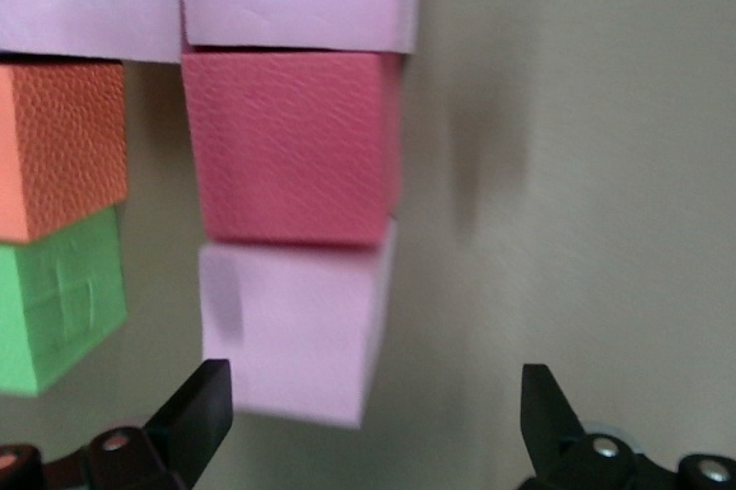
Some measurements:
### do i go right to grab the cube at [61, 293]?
No.

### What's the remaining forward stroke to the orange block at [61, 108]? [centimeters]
1.8 cm.

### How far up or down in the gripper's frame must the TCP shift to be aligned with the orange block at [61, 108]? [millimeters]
95 mm up.

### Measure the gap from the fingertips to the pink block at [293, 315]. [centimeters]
3.8 cm.

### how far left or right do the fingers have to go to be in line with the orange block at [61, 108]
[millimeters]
114 mm left.

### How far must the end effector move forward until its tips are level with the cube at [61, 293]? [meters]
0.032 m.

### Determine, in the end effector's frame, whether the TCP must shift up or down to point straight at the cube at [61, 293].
Up.

